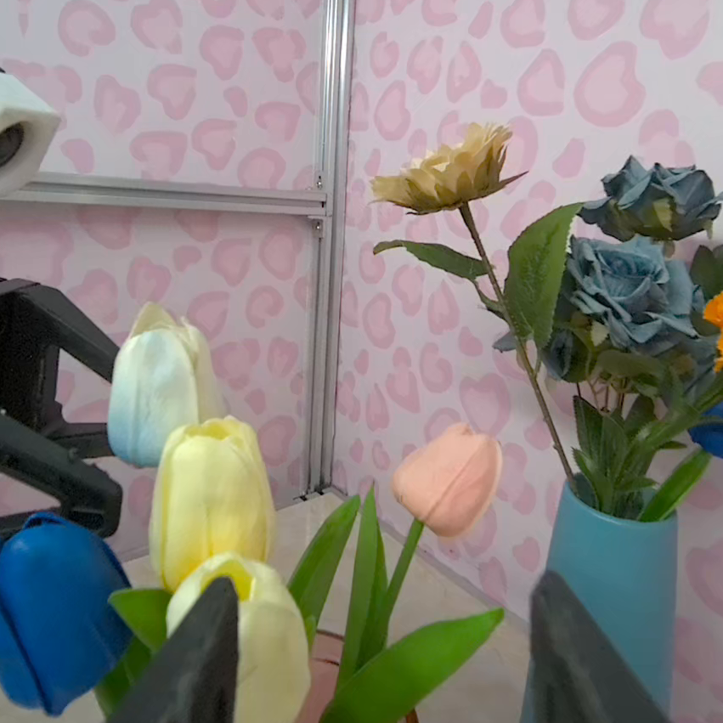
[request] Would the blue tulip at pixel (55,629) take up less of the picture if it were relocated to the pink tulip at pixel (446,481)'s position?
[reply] Yes.
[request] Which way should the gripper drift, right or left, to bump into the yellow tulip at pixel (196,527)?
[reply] Left.
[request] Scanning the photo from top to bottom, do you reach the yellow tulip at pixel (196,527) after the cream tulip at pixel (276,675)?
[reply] No.
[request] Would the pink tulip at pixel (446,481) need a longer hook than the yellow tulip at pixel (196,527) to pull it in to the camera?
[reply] Yes.
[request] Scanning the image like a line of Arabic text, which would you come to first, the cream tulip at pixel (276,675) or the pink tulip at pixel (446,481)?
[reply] The pink tulip.
